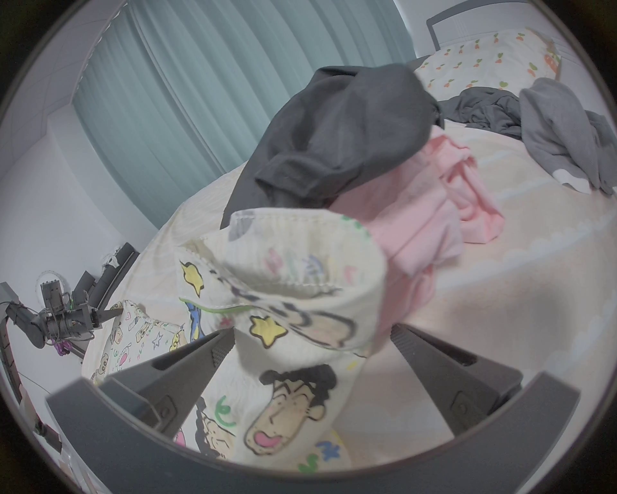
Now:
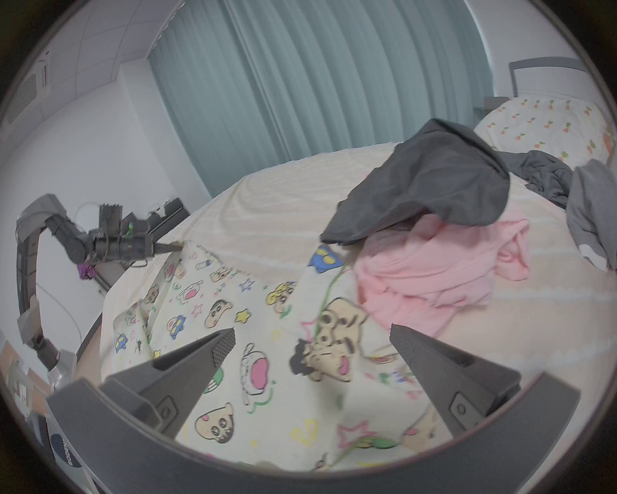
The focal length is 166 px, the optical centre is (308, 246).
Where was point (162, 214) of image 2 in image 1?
[116, 264]
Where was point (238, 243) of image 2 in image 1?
[161, 285]
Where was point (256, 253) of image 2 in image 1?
[172, 295]
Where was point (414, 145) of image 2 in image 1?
[291, 104]
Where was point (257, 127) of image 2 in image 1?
[185, 148]
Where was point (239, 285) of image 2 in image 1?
[152, 342]
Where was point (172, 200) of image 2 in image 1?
[121, 247]
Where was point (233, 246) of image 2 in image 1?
[158, 290]
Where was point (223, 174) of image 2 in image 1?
[165, 205]
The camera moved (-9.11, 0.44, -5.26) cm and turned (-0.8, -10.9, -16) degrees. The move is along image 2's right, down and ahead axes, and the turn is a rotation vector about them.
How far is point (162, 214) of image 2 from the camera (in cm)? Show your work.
Match in image 1: (116, 264)
Lens distortion: too large to triangulate
Depth ≈ 177.1 cm
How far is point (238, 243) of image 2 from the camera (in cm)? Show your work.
Match in image 1: (161, 285)
Lens distortion: too large to triangulate
Depth ≈ 37.8 cm
